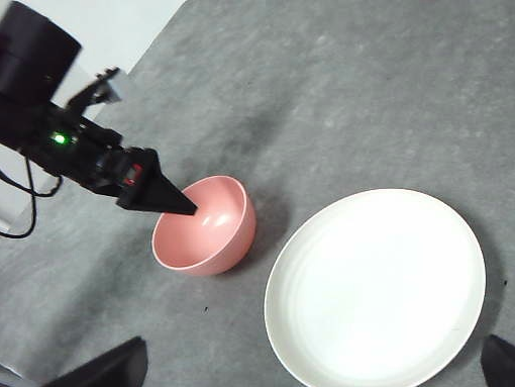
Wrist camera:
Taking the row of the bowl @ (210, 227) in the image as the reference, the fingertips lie below it.
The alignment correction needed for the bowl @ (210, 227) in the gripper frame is 12 centimetres left and 11 centimetres down.
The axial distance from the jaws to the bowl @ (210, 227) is 41 centimetres.
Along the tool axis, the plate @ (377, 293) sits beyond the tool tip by 26 centimetres.
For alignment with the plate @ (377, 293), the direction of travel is right.
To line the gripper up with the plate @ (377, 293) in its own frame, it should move 6 centimetres right and 12 centimetres down.
